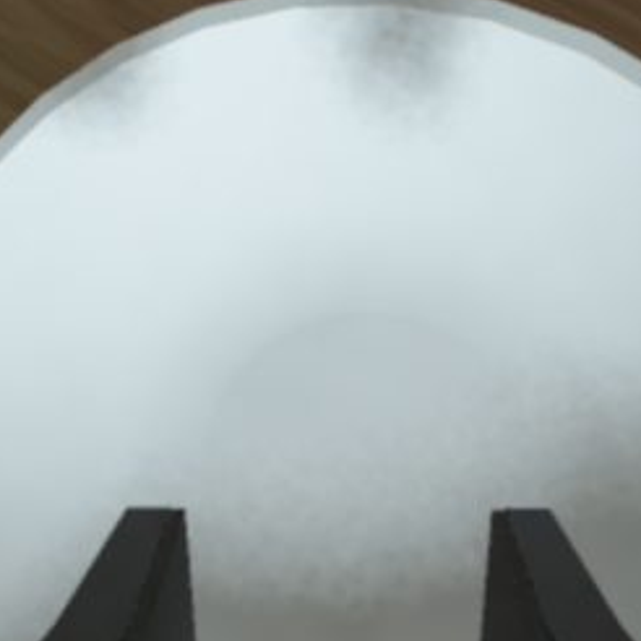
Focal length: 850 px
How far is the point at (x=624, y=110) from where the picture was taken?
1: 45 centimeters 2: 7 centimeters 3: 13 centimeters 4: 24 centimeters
3
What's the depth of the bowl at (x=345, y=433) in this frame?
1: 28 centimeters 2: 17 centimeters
2
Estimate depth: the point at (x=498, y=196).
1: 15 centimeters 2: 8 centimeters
1
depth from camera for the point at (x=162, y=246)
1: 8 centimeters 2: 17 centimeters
2
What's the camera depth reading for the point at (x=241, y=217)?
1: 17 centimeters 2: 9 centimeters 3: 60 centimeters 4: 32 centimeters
1
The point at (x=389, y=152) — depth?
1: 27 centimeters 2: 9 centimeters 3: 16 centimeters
3
